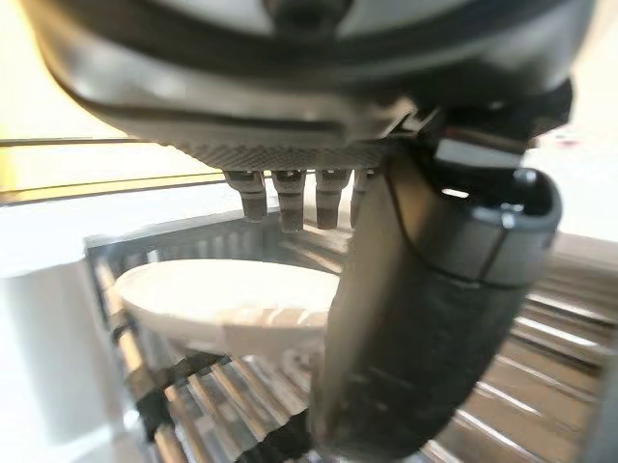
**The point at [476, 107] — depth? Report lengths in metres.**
0.052 m

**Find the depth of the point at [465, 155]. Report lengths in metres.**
0.054 m

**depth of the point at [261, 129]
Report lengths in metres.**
0.060 m

